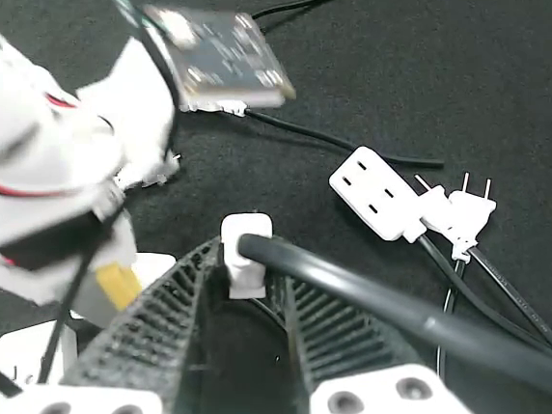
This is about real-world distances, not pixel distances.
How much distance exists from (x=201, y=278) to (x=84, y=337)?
0.147m

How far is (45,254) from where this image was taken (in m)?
0.149

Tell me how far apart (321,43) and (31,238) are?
9.82 inches

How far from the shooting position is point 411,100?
29.4 centimetres

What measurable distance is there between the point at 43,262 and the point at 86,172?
0.039 metres

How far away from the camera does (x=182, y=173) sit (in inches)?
10.66

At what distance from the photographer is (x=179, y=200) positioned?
0.262 meters

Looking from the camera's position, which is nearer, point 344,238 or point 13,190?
point 13,190

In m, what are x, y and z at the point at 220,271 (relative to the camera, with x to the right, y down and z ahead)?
(-0.015, 0.018, 0.123)

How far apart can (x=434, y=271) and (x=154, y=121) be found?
0.172 metres

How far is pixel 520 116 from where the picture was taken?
287 mm

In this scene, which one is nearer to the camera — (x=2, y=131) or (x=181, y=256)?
(x=2, y=131)

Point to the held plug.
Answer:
[245,256]

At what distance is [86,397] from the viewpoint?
0.075 m

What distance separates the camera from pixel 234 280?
0.130 metres

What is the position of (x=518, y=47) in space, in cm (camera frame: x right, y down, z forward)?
(17.6, -11.6, 31.6)

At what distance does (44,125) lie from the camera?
127mm

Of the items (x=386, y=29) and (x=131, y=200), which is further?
(x=386, y=29)
